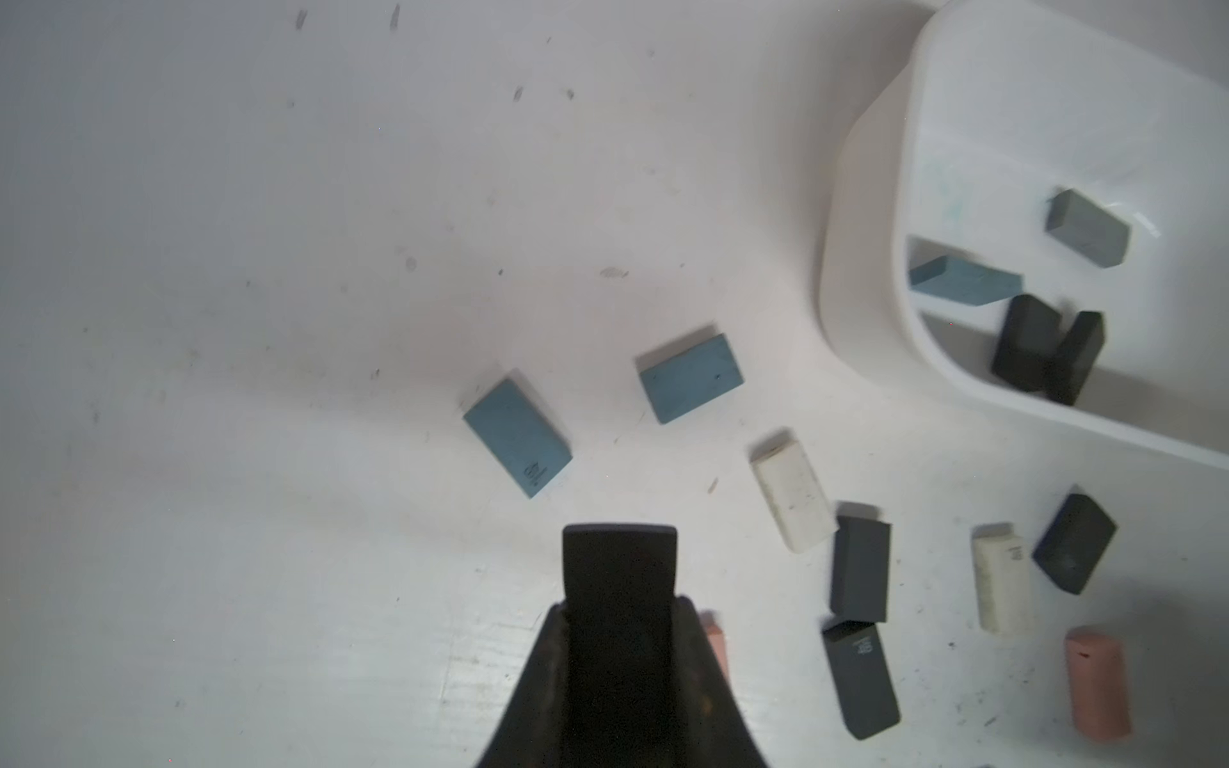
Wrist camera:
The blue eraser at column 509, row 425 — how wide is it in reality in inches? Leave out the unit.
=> 1.0
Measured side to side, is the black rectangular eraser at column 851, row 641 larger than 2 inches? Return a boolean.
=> False
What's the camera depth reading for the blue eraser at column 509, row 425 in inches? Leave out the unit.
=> 7.3
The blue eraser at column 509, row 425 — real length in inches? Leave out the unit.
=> 1.7
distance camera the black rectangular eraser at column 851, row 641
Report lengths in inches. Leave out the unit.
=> 7.9
